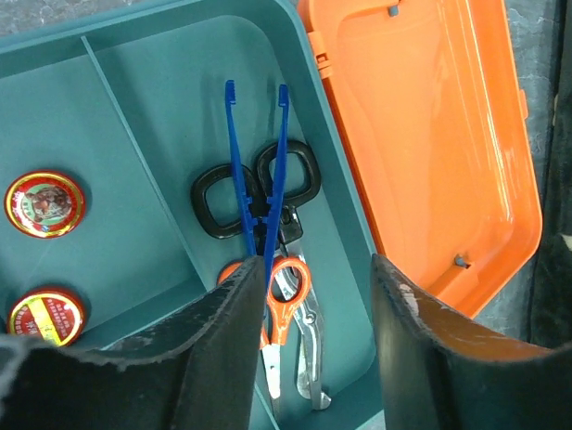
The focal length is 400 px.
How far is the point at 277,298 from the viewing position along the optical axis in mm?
202

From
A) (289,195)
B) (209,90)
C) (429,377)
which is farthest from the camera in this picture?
(289,195)

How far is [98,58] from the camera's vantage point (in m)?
0.161

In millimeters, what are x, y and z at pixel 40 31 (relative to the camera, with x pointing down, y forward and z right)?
(-58, 133, -77)

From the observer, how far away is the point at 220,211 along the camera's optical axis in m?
0.188

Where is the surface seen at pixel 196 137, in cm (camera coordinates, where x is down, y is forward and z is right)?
(-3.4, 17.9, -3.9)

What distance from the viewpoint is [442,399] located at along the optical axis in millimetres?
60

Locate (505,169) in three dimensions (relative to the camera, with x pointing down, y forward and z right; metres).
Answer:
(-0.034, 0.288, 0.166)

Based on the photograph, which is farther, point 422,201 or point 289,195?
point 422,201

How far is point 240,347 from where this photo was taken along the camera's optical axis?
103 millimetres

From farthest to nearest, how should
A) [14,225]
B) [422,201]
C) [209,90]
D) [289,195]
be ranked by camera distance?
[422,201] > [289,195] > [209,90] > [14,225]

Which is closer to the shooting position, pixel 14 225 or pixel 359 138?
pixel 14 225

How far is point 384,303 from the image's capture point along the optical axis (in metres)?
0.112

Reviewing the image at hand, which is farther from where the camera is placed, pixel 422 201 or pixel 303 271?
pixel 422 201

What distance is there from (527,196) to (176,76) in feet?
0.848

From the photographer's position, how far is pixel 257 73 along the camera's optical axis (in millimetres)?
184

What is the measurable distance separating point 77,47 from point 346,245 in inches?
5.65

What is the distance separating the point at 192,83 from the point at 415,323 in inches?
5.49

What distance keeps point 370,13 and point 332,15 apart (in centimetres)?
3.7

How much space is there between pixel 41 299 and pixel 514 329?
457 millimetres

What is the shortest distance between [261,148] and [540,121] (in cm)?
35.3

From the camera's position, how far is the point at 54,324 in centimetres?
16.5

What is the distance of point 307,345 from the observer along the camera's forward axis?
212 mm
